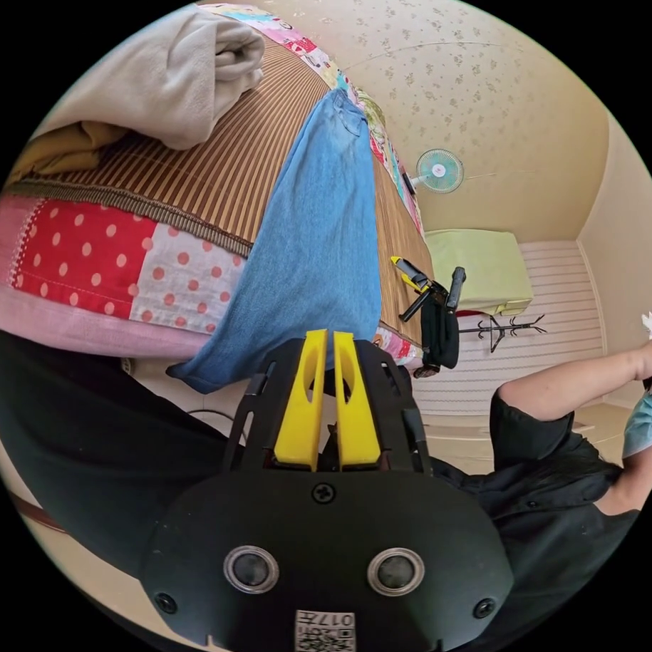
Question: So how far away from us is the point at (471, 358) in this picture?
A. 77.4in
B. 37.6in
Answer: A

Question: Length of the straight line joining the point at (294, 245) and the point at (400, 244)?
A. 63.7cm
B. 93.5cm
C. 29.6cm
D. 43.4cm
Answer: A

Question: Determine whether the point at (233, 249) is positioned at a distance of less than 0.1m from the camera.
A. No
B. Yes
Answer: A

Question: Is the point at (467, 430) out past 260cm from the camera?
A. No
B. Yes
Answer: A

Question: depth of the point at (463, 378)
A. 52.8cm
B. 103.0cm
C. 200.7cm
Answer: C

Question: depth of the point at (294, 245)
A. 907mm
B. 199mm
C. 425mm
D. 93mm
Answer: B

